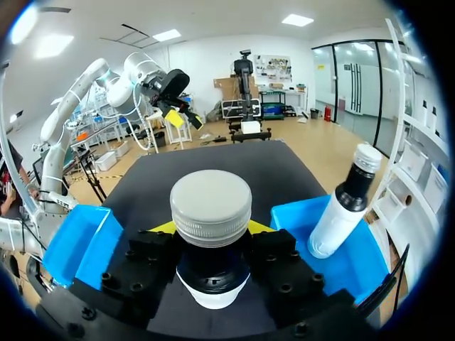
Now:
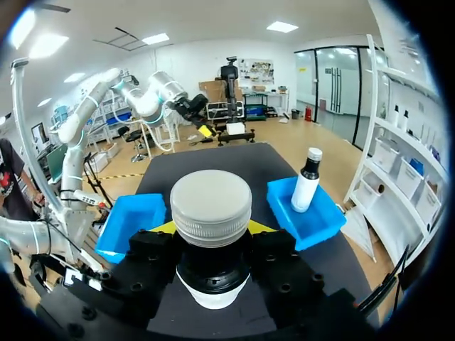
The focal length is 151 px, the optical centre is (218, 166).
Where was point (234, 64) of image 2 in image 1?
[248, 58]
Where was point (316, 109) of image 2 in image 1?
[335, 108]
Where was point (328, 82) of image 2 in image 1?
[348, 79]
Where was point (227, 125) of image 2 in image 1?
[242, 123]
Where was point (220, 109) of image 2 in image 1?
[235, 107]
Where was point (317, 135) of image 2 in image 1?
[336, 136]
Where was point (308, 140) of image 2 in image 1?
[327, 141]
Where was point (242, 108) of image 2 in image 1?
[258, 106]
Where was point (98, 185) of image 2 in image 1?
[97, 184]
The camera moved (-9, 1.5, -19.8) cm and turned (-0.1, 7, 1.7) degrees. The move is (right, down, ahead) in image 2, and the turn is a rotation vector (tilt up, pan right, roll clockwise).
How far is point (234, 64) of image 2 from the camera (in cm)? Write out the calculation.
Match in image 1: (248, 58)
Lens distortion: too large to triangulate
Depth ≈ 358.3 cm
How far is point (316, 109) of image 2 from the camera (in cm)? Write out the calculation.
Match in image 1: (335, 108)
Lens distortion: too large to triangulate
Depth ≈ 341.0 cm
